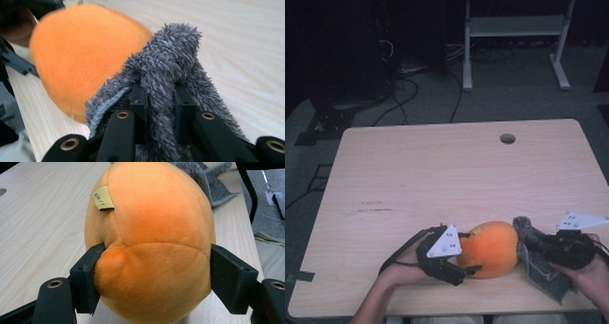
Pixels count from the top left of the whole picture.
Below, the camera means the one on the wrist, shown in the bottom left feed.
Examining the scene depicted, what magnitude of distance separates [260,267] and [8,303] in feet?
0.95

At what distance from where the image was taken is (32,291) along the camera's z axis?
17.4 centimetres

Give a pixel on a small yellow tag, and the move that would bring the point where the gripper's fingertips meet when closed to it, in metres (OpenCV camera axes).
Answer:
(101,196), offset (-0.032, -0.031, -0.035)

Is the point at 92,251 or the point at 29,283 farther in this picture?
the point at 29,283

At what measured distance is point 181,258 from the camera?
6.9cm

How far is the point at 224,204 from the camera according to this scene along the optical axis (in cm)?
22.6

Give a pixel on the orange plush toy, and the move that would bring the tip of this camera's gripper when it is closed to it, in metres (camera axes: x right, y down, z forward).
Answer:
(151, 243), offset (-0.006, -0.006, -0.046)

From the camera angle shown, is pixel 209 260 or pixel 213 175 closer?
pixel 209 260

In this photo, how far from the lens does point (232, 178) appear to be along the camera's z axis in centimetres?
26.6

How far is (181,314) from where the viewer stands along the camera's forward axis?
7.7cm

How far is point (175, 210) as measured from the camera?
7.0 centimetres

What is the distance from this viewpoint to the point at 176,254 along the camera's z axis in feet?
0.22

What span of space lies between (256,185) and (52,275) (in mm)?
1638

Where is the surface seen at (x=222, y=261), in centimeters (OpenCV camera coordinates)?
(4.1, 1.0, 7.3)

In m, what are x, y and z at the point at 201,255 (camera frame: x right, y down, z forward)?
(0.030, 0.006, 0.074)

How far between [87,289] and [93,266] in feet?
0.04

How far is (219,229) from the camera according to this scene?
0.646 feet

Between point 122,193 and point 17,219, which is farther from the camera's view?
point 17,219
